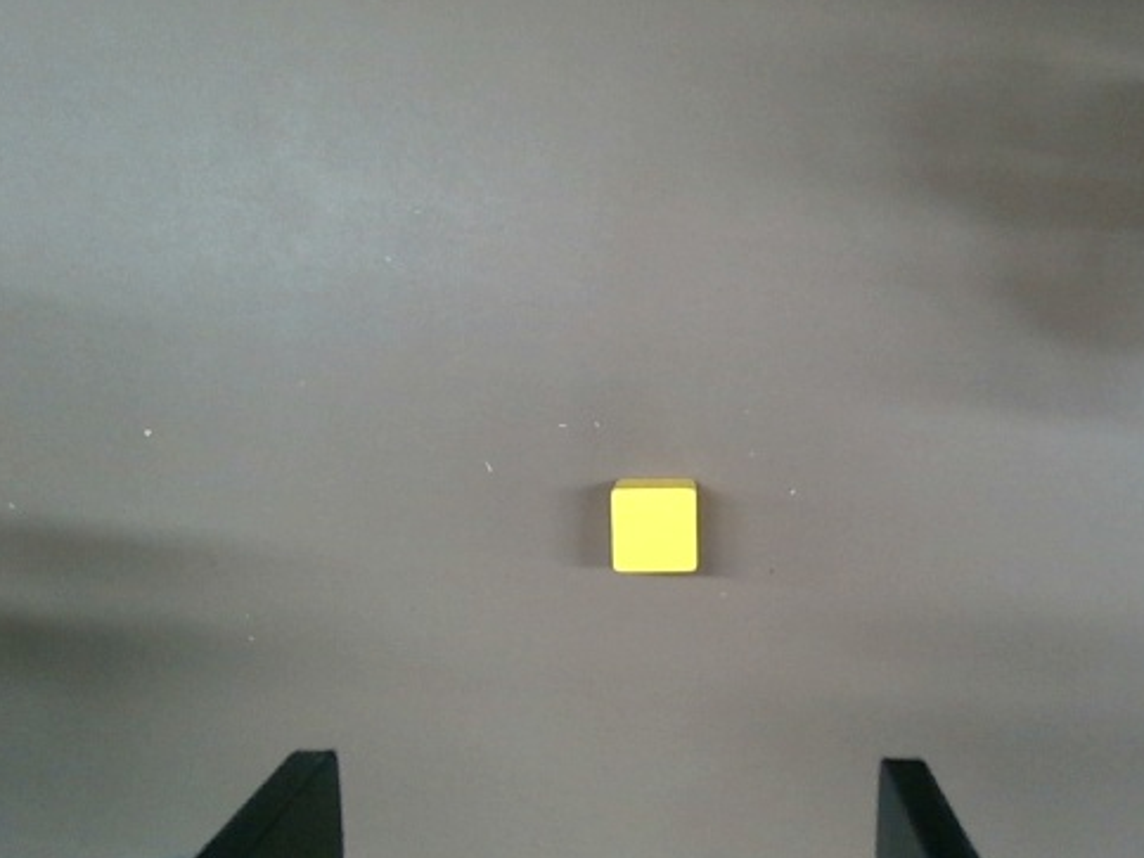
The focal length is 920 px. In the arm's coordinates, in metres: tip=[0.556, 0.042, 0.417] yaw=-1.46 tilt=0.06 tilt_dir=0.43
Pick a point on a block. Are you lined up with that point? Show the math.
Block: pixel (657, 527)
Spot straight below the gripper: (666, 510)
Gap right in the picture ~ -0.006 m
Gap up in the picture ~ -0.009 m
Picture right, in the arm's axes = (cos(yaw), sin(yaw)) = (cos(-1.46), sin(-1.46)) = (0.111, -0.994)
Picture up, in the arm's axes = (-sin(yaw), cos(yaw)) = (0.994, 0.111)
Move = gap right * picture right + gap up * picture up = -0.006 * (0.111, -0.994) + (-0.009) * (0.994, 0.111) = (-0.010, 0.005) m
Target = tip + move = (0.556, 0.042) + (-0.010, 0.005) = (0.546, 0.047) m
Length of the move = sqrt((-0.010)**2 + 0.005**2) = 0.011 m
Lined up (within 0.02 m)? 0.011 < 0.02, so yes
